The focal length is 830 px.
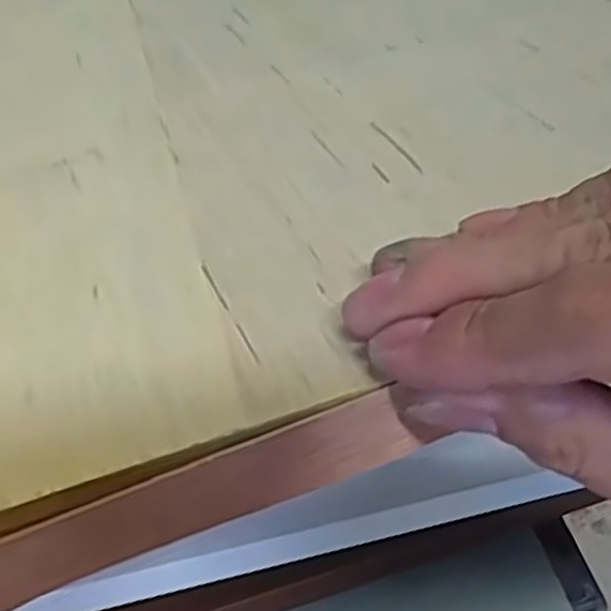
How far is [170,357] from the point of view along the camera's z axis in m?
0.184

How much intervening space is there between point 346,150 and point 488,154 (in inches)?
1.62

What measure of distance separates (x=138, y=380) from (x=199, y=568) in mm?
178

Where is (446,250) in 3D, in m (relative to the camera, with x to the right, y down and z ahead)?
(0.029, -0.011, 0.171)

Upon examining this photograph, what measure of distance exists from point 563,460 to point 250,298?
0.265ft

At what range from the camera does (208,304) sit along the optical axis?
0.650 feet

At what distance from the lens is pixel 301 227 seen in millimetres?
220

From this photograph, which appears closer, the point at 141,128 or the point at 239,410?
the point at 239,410

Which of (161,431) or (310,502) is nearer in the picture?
(161,431)

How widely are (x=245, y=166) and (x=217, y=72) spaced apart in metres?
0.071

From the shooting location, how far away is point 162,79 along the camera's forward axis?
1.005 ft

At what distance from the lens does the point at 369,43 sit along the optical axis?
315mm

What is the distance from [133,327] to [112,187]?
0.217ft

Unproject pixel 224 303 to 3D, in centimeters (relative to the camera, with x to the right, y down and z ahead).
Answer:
(-1.8, 0.0, 19.7)

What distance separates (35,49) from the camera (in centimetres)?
33.6

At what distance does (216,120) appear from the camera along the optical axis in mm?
275

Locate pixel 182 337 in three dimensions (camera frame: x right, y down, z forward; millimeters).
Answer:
(-26, 8, 189)

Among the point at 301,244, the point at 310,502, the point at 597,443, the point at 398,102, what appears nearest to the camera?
the point at 597,443

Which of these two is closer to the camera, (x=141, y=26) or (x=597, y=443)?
(x=597, y=443)

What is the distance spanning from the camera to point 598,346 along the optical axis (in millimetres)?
135

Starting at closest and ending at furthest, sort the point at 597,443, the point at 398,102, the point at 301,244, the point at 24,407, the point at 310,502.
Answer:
the point at 597,443 → the point at 24,407 → the point at 301,244 → the point at 398,102 → the point at 310,502

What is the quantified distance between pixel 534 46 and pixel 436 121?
0.068m

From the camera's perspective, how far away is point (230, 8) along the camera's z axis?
0.357 m
